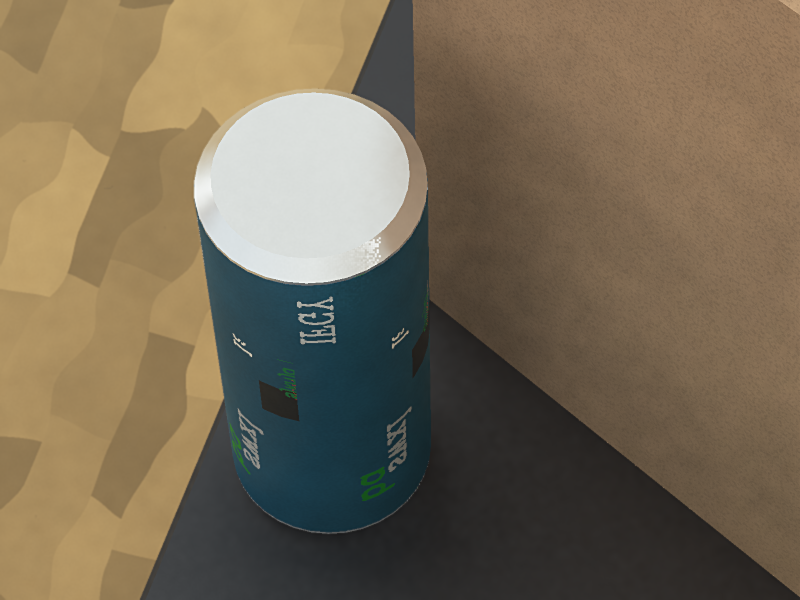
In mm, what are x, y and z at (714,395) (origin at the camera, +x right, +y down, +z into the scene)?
(77, 23, 649)

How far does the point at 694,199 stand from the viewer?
592mm

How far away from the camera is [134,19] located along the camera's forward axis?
5.187ft

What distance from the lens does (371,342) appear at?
619 mm

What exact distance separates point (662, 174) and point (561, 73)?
3.2cm

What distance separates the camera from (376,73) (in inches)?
30.67

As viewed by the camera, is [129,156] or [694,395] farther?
[129,156]

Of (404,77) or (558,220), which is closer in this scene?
(558,220)

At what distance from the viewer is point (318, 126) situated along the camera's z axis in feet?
1.990

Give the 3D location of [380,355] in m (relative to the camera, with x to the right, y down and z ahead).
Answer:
(-0.005, 0.013, 0.627)

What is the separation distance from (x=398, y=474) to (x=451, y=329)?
0.063 m

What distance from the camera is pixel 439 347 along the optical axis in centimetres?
73.1

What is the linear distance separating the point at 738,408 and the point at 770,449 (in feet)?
0.043

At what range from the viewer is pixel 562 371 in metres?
0.706

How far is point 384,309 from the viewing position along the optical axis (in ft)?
2.002

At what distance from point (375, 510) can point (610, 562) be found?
6.3 centimetres

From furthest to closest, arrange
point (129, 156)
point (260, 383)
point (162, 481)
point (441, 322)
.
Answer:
point (129, 156)
point (162, 481)
point (441, 322)
point (260, 383)
